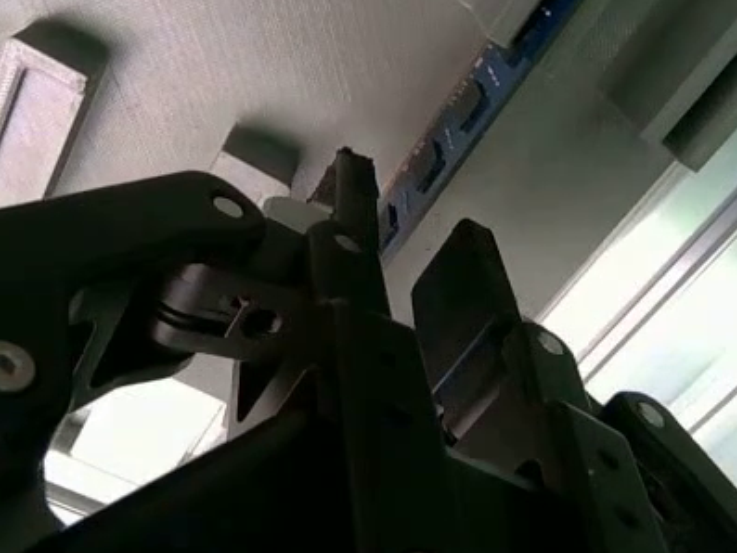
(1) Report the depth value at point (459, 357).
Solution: 13.3 centimetres
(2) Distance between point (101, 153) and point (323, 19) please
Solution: 6.0 centimetres
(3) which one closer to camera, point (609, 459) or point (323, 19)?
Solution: point (609, 459)
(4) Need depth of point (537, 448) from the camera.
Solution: 10.2 centimetres
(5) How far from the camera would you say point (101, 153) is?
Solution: 16.8 centimetres
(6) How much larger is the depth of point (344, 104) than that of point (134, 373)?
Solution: 5.7 centimetres
